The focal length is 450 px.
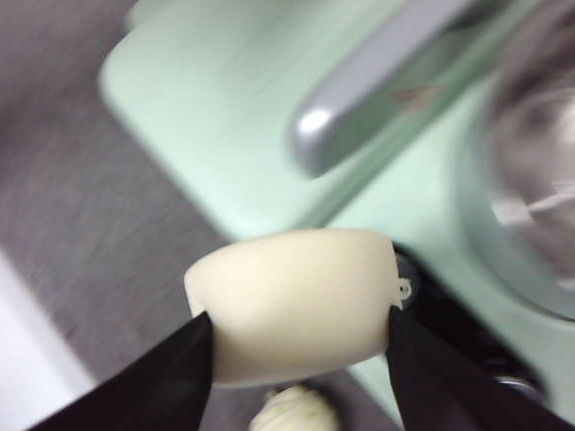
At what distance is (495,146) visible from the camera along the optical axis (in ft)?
0.598

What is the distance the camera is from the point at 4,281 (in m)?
0.356

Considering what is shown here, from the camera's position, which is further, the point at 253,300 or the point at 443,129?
the point at 443,129

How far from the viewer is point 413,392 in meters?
0.097

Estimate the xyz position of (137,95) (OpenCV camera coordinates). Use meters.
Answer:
(-0.087, -0.070, 0.263)

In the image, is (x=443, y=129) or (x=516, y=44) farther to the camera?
(x=443, y=129)

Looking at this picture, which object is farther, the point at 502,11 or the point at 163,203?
the point at 163,203

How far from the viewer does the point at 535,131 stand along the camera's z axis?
195mm

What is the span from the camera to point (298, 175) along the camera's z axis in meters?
0.236

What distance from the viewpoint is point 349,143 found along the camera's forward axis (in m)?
0.233

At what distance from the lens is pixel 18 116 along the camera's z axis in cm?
38.5

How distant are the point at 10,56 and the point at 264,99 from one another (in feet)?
0.933

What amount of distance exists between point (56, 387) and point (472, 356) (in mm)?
285

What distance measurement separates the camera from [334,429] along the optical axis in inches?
11.07

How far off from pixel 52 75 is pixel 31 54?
0.105 feet

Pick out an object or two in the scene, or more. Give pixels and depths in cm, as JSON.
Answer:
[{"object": "bun", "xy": [292, 303], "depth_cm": 10.9}]

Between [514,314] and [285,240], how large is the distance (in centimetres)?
17.7

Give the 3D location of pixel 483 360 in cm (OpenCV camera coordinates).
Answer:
(10.1, 7.5, 23.2)
